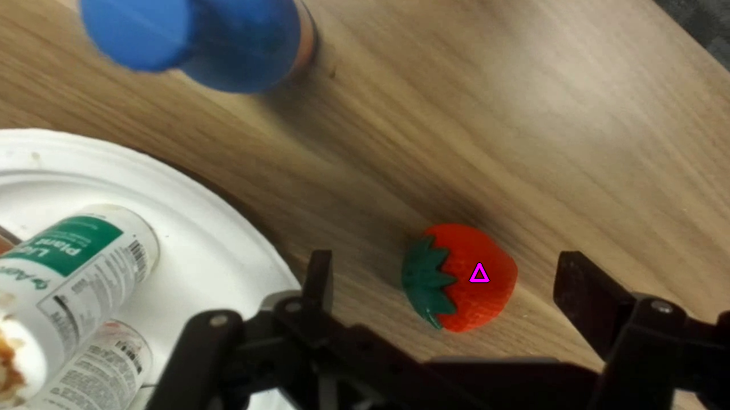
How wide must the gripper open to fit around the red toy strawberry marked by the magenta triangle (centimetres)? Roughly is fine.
Roughly 4 cm.
